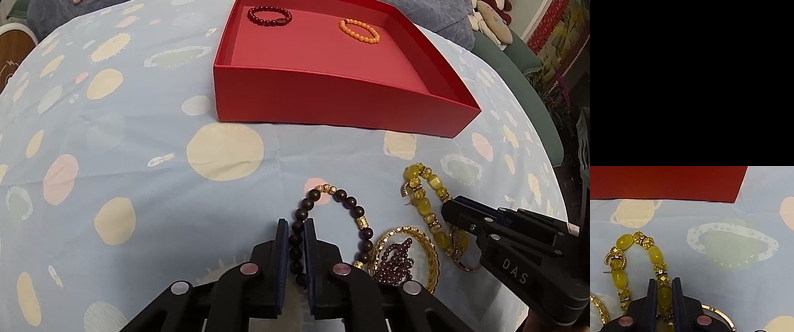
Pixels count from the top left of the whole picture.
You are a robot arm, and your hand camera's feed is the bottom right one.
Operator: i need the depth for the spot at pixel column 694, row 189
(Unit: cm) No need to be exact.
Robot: Roughly 14 cm.
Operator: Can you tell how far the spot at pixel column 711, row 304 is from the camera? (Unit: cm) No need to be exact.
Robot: Roughly 12 cm.
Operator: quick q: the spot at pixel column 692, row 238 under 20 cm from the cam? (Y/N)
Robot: Y.
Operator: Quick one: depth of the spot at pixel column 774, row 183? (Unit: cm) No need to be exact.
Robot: Roughly 17 cm.
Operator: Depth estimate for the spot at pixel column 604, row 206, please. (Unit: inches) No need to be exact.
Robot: Roughly 6 in.
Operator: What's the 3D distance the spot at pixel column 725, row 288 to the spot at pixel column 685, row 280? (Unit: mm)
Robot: Roughly 29 mm.
